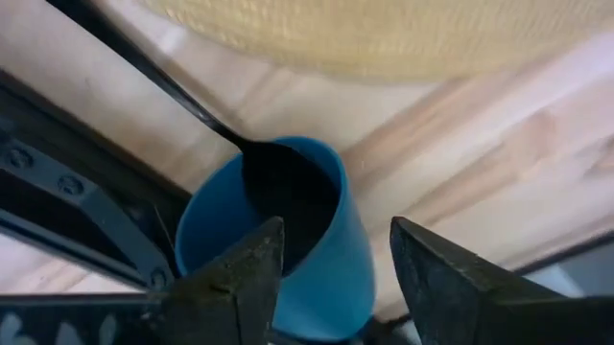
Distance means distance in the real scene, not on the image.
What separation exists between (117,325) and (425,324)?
73 millimetres

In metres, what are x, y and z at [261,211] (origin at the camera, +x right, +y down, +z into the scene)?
(-0.025, 0.018, 0.159)

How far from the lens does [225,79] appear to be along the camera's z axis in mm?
136

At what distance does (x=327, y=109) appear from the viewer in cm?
14.8

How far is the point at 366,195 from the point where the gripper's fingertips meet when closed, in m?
0.08

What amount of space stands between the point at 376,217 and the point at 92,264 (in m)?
0.17

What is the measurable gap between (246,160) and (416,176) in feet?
0.32

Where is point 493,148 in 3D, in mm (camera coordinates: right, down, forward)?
(101, -15, 169)

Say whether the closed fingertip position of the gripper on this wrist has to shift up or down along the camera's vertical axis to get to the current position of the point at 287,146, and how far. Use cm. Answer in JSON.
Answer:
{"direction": "up", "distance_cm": 3.4}

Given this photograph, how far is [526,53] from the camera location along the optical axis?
5.34 inches

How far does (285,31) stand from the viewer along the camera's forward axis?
12.3cm

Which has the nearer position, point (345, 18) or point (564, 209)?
point (345, 18)

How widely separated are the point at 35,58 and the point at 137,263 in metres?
0.10

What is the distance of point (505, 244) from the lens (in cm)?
22.7

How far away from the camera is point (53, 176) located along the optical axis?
12.6 centimetres

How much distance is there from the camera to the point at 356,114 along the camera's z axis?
0.495 feet

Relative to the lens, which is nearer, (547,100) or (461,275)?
(461,275)

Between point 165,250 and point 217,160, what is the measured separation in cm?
5.1

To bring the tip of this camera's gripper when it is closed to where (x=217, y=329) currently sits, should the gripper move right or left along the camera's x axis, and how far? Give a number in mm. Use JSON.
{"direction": "left", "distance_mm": 25}

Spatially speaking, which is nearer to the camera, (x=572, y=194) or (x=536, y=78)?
(x=536, y=78)

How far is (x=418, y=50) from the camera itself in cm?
13.1

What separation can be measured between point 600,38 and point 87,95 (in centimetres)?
22.7

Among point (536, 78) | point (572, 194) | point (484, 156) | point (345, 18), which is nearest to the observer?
point (345, 18)

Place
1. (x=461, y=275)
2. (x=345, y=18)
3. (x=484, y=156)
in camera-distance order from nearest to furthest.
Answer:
(x=461, y=275) → (x=345, y=18) → (x=484, y=156)

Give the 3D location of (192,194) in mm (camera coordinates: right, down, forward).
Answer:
(-67, 11, 177)

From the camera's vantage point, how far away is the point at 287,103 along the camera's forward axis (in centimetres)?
14.5

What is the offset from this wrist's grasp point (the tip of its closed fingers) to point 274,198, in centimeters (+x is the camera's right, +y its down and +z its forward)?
(-2.8, -0.7, 4.8)
